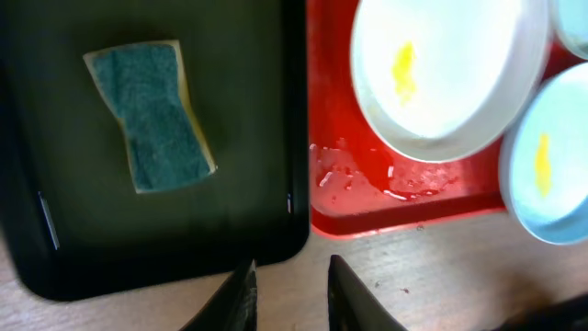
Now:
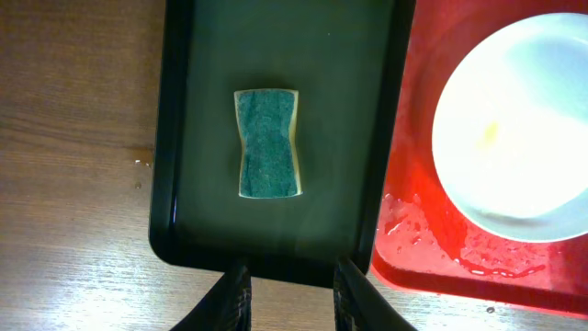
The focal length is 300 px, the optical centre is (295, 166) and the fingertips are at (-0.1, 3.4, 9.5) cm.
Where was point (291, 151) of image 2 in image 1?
[190, 121]
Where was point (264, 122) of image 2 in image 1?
[141, 92]
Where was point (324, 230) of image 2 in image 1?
[254, 201]
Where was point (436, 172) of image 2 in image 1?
[360, 109]
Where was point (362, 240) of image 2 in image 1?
[296, 201]
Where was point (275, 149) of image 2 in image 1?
[167, 124]
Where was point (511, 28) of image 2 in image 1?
out of view
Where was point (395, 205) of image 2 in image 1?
[322, 155]
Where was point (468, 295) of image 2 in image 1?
[402, 223]
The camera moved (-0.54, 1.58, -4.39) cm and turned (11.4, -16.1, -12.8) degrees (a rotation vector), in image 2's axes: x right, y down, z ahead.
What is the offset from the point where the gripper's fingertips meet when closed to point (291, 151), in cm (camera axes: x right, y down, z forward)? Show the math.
Match in image 1: (190, 121)
Lens distortion: small
With the camera's turn undone = (190, 121) rotated by (-11.4, 16.1, 12.8) degrees = (284, 170)
Disparity in y = 170 - 151 = 19 px
Pixels from centre = 170 - 166 = 4 px
Depth = (focal length * move down - pixels from centre * move ahead) / disparity = (300 * 1.58 - 4 * (-4.39)) / 19 = (474 - (-17.56)) / 19 = 491.56 / 19 = 25.9 cm
Right of the camera = (x - centre x) * depth / focal length = (291 - 295) * 25.9 / 300 = -0.3 cm
Down from the camera = (y - centre y) * depth / focal length = (151 - 166) * 25.9 / 300 = -1.3 cm
From the fingertips = (right, down, depth) - fingertips = (-0.3, -1.3, 25.9) - (-0.1, 3.4, 9.5) = (-0.2, -4.7, 16.4) cm
Would closing now pinch that exact spot? no
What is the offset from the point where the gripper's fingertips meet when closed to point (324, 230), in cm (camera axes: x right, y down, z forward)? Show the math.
Match in image 1: (254, 201)
Lens distortion: small
With the camera's turn undone = (254, 201) rotated by (-11.4, 16.1, 12.8) degrees = (325, 263)
Disparity in y = 263 - 230 = 33 px
Pixels from centre = 263 - 166 = 97 px
Depth = (focal length * move down - pixels from centre * move ahead) / disparity = (300 * 1.58 - 97 * (-4.39)) / 33 = (474 - (-425.83)) / 33 = 899.83 / 33 = 27.3 cm
Right of the camera = (x - centre x) * depth / focal length = (324 - 295) * 27.3 / 300 = 2.6 cm
Down from the camera = (y - centre y) * depth / focal length = (230 - 166) * 27.3 / 300 = 5.8 cm
From the fingertips = (right, down, depth) - fingertips = (2.6, 5.8, 27.3) - (-0.1, 3.4, 9.5) = (2.7, 2.4, 17.8) cm
Would closing now pinch that exact spot? no
